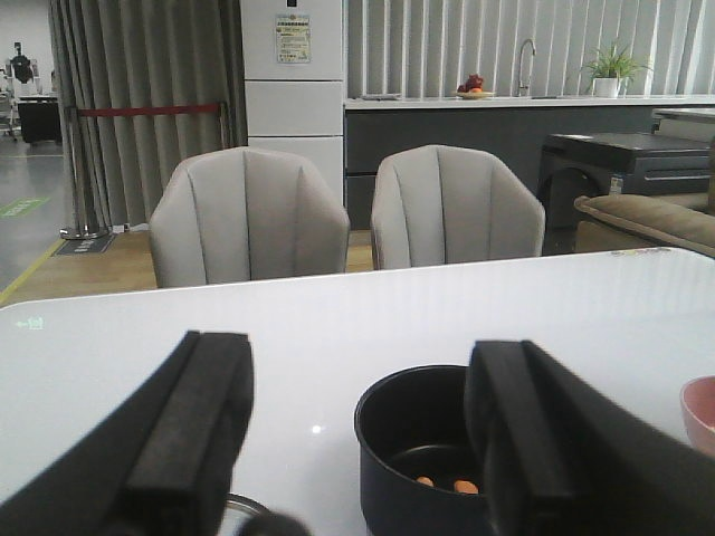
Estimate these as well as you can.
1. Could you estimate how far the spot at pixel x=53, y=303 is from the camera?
I'd say 867 mm.
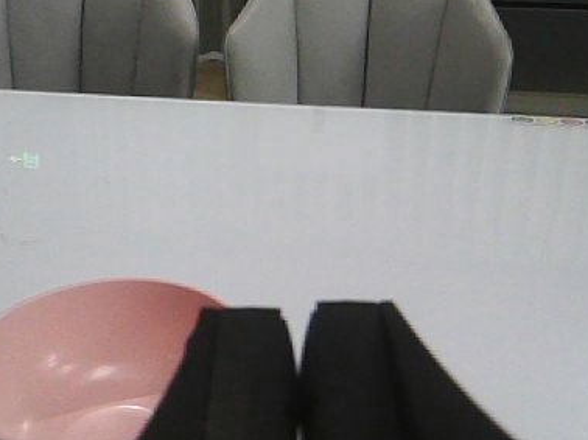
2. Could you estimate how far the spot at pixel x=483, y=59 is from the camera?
I'd say 1174 mm.
